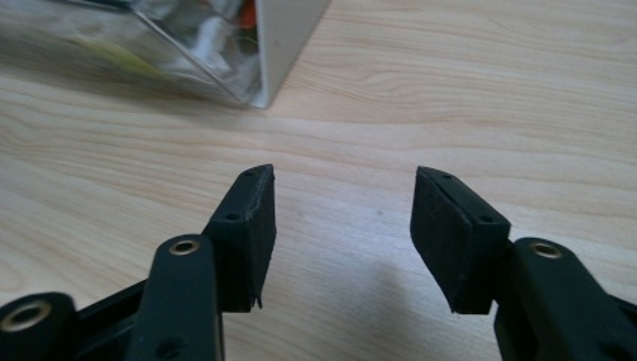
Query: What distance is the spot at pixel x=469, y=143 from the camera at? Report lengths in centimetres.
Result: roughly 15.4 cm
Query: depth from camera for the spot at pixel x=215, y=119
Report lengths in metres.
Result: roughly 0.168 m
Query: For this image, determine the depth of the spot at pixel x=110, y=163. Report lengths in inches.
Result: roughly 6.1 in
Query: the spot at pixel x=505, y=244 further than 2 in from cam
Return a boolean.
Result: true
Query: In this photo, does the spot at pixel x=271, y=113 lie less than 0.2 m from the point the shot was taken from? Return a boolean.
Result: true
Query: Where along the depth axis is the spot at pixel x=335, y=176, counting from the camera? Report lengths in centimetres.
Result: roughly 14.7 cm
